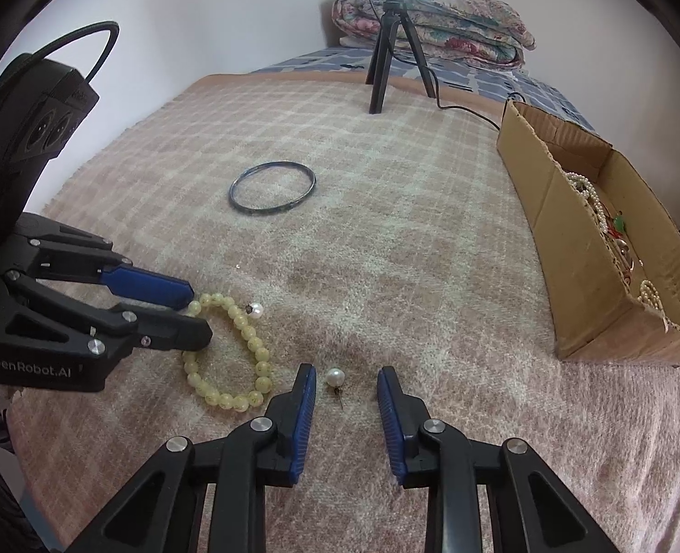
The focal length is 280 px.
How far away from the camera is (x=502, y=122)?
0.739 ft

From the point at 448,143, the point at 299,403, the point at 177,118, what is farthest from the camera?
the point at 177,118

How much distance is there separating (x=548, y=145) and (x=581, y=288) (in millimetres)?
232

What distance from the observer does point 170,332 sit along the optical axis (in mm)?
111

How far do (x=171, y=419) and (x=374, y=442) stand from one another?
3.99 inches

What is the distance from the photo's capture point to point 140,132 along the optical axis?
359mm

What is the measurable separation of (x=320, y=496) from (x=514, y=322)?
0.13 metres

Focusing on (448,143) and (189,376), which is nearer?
(189,376)

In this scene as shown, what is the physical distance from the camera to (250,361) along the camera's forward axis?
130mm

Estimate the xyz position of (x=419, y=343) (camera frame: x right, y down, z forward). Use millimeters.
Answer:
(39, 32, 130)

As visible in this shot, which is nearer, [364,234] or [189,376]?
[189,376]

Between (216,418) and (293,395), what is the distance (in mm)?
55

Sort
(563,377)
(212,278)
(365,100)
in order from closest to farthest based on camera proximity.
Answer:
(563,377)
(212,278)
(365,100)

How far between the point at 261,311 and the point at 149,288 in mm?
70

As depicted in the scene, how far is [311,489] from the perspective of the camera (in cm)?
9.3

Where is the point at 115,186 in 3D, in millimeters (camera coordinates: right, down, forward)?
(-276, -119, 252)

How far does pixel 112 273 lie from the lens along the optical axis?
11.5cm

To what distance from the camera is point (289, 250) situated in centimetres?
16.9

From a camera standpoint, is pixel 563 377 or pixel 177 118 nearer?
pixel 563 377

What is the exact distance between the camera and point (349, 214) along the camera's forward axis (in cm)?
18.6

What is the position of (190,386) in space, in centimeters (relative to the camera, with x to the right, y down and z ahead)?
(-7.7, 5.5, 12.1)

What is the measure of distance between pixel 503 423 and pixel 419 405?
0.06 m

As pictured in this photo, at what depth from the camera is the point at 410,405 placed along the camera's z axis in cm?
8.5
